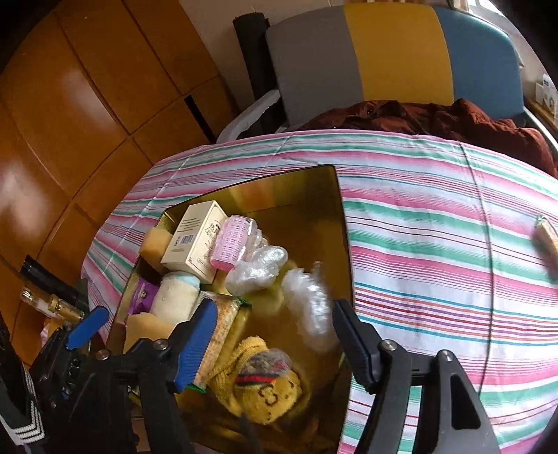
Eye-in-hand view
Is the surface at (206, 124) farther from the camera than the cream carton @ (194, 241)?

Yes.

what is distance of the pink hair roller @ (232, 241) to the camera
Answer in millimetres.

About 240 mm.

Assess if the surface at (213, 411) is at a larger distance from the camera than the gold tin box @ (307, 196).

No.

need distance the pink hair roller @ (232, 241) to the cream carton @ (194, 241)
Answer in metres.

About 0.045 m.

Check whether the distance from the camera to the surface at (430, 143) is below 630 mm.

Yes.

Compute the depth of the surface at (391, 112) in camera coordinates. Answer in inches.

About 17.3 in.

